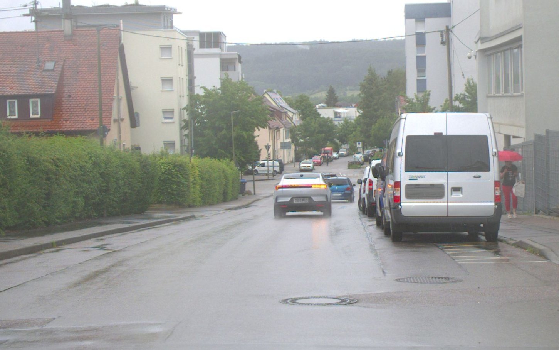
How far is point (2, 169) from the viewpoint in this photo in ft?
92.7

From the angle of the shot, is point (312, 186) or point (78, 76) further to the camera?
point (78, 76)

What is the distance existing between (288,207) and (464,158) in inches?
856

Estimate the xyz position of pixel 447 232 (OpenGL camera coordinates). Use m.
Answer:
(3.03, -1.03, -23.81)

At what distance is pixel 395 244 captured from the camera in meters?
22.7

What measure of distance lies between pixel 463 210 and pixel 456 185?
1.50 ft

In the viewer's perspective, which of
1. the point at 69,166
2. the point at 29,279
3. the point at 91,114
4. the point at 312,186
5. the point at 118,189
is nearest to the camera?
the point at 29,279

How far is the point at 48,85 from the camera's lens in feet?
222

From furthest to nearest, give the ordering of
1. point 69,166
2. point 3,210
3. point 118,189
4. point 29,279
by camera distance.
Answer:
point 118,189 → point 69,166 → point 3,210 → point 29,279

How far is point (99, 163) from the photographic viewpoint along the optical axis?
3817 centimetres

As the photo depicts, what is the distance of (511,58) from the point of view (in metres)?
54.9

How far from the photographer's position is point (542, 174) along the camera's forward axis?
3709 centimetres

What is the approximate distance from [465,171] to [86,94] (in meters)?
47.1

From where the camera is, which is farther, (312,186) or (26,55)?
(26,55)

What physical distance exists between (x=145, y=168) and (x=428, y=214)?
78.5ft

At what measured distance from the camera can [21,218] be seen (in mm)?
29536

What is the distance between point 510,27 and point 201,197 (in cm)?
1880

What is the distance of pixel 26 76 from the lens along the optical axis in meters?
68.3

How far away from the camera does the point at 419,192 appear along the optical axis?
22.8 meters

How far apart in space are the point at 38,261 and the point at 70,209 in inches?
502

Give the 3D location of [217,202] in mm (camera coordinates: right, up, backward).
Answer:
(-3322, -1491, -71379)

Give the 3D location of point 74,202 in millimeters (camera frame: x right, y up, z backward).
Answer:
(-5344, -705, -34562)
